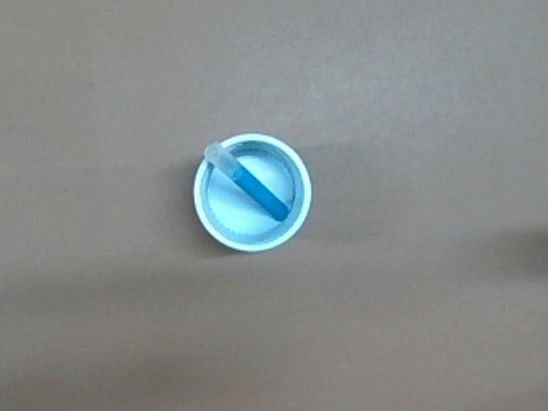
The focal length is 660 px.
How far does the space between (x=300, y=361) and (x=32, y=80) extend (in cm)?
35.4

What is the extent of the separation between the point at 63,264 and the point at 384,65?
0.34 metres

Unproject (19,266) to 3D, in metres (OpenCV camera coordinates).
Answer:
(-0.237, 0.057, 0.597)

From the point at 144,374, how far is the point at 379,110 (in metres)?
0.33

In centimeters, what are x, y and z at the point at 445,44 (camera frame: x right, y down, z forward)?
(15.1, -14.0, 60.6)

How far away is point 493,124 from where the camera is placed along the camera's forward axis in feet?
2.01

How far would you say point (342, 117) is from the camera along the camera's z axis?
60.5cm

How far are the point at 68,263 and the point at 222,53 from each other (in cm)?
23.6

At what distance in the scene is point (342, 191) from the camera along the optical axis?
1.996 feet

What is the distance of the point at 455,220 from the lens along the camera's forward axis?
61.5 centimetres

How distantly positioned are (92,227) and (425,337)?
32.9cm

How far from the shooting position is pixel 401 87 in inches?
23.86

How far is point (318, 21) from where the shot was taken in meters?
0.60

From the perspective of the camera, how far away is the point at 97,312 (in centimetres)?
60.3

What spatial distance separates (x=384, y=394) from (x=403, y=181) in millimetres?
204

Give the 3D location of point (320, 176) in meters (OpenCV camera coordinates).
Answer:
(0.042, -0.025, 0.607)

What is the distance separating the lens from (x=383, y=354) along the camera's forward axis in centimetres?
61.8

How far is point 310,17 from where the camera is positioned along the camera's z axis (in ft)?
1.97
